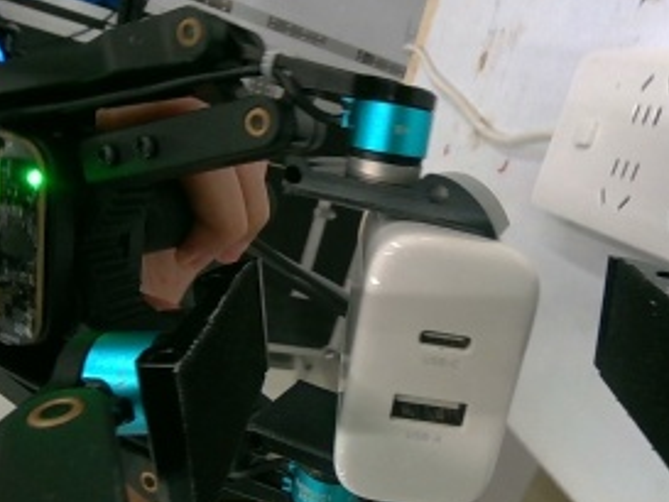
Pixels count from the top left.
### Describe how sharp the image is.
The image is somewhat soft and grainy, with fine details such as small lettering hard to read.

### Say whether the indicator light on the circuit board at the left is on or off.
The indicator light is on, glowing green.

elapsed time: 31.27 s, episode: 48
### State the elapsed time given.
The elapsed time is 31.27 s.

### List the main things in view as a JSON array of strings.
["white charger", "white power strip", "hand", "black mechanical arms", "blue metal cylinders", "circuit board", "white cable", "white tabletop"]

### How far is the charger at (447, 287) from where the picture was taken in mm? Digits only.
68

### What's the distance between the point at (388, 478) and the charger at (447, 287) in mm? Digits only.
29

